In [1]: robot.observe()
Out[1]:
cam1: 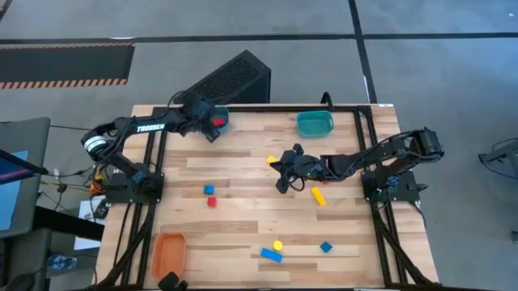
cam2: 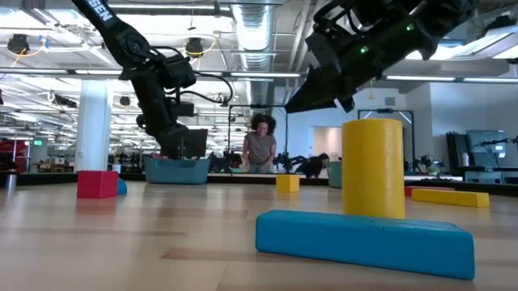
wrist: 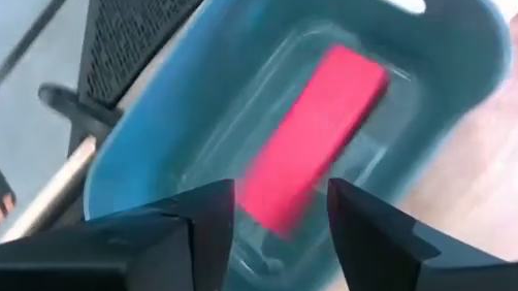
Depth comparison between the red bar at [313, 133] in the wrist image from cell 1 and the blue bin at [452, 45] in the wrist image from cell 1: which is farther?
the red bar
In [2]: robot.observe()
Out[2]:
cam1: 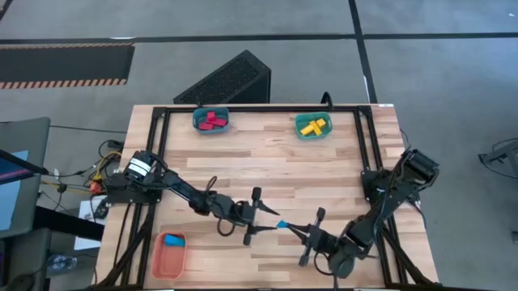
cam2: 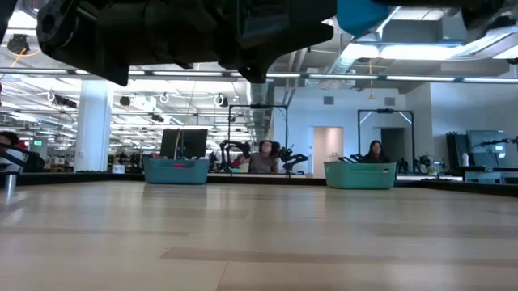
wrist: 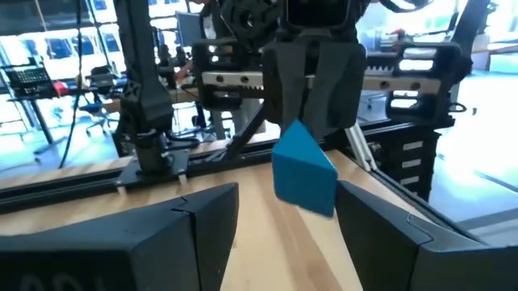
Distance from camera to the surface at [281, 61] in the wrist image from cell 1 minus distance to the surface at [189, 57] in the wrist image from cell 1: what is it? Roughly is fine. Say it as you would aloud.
thirty-two millimetres
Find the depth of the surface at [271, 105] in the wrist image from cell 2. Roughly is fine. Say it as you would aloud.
one hundred ninety millimetres
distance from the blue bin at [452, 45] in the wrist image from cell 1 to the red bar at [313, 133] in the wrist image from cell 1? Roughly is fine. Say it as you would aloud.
sixty-eight millimetres
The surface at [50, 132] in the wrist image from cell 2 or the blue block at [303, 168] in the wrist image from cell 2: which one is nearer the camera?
the blue block at [303, 168] in the wrist image from cell 2
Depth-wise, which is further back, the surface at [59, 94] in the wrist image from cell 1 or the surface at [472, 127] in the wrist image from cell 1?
the surface at [59, 94] in the wrist image from cell 1
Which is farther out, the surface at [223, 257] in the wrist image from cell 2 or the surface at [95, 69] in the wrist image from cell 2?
the surface at [95, 69] in the wrist image from cell 2
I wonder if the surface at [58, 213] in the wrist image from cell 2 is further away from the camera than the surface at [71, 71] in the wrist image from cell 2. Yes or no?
no
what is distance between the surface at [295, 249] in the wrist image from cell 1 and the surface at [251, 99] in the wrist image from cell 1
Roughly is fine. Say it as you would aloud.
eighty-one millimetres
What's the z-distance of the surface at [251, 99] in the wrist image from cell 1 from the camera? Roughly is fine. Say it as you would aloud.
one hundred eighty-three millimetres
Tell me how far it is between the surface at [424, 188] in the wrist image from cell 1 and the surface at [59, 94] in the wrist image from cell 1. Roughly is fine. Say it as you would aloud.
two hundred sixteen millimetres
